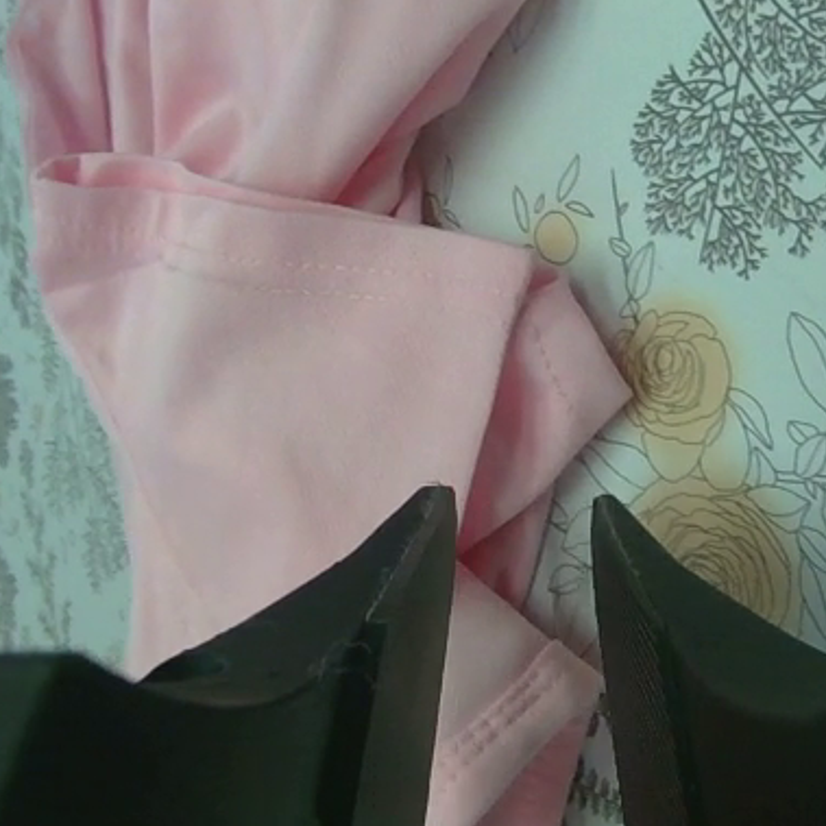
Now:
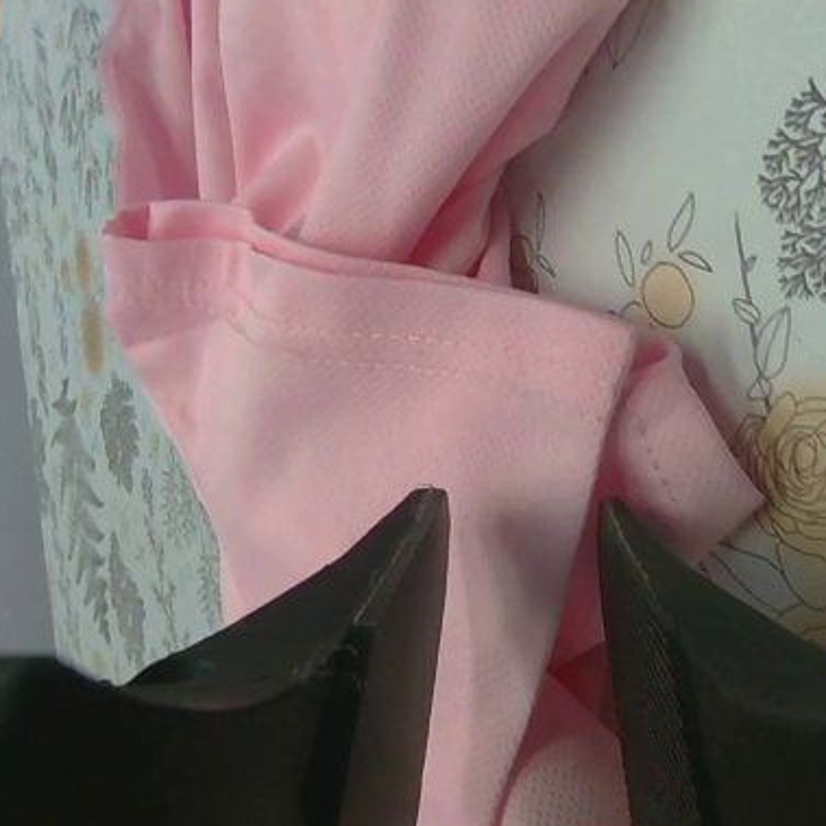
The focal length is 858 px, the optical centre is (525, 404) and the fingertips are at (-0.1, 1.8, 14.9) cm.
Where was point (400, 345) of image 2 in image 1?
[328, 273]
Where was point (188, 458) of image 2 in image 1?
[104, 399]
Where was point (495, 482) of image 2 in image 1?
[413, 385]
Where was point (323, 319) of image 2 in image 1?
[259, 250]
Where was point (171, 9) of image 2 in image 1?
out of view
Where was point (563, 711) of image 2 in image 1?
[467, 584]
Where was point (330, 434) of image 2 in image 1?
[259, 355]
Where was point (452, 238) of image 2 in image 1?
[374, 187]
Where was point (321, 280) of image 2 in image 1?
[260, 215]
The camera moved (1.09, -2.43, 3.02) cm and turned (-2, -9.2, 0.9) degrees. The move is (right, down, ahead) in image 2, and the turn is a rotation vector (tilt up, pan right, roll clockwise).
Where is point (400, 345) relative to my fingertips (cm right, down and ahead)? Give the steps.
Match in image 1: (328, 273)
Lens distortion: small
Without the rotation = (328, 273) rotated by (2, 9.2, -0.9) degrees = (466, 248)
Parallax in y = 248 - 345 = -97 px
Pixels from centre = 248 - 404 = -156 px
Depth = (focal length * move down - pixels from centre * move ahead) / parallax = (858 * (-2.43) - (-156) * 3.02) / (-97) = (-2084.94 - (-471.12)) / (-97) = -1613.82 / (-97) = 16.6 cm
Right of the camera = (x - centre x) * depth / focal length = (400 - 525) * 16.6 / 858 = -2.4 cm
Down from the camera = (y - centre y) * depth / focal length = (345 - 404) * 16.6 / 858 = -1.1 cm
From the fingertips = (right, down, depth) - fingertips = (-2.4, -1.1, 16.6) - (-0.1, 1.8, 14.9) = (-2.3, -2.9, 1.7) cm
Is that point where the fingertips would close? no
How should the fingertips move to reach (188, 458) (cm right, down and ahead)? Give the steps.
Match in image 1: (104, 399)
Lens distortion: small
Without the rotation = (104, 399) rotated by (2, 9.2, -0.9) degrees = (263, 375)
Parallax in y = 375 - 458 = -83 px
Pixels from centre = 375 - 404 = -29 px
Depth = (focal length * move down - pixels from centre * move ahead) / parallax = (858 * (-2.43) - (-29) * 3.02) / (-83) = (-2084.94 - (-87.58)) / (-83) = -1997.36 / (-83) = 24.1 cm
Right of the camera = (x - centre x) * depth / focal length = (188 - 525) * 24.1 / 858 = -9.5 cm
Down from the camera = (y - centre y) * depth / focal length = (458 - 404) * 24.1 / 858 = 1.5 cm
From the fingertips = (right, down, depth) - fingertips = (-9.5, 1.5, 24.1) - (-0.1, 1.8, 14.9) = (-9.4, -0.3, 9.2) cm
Is that point where the fingertips would close? no
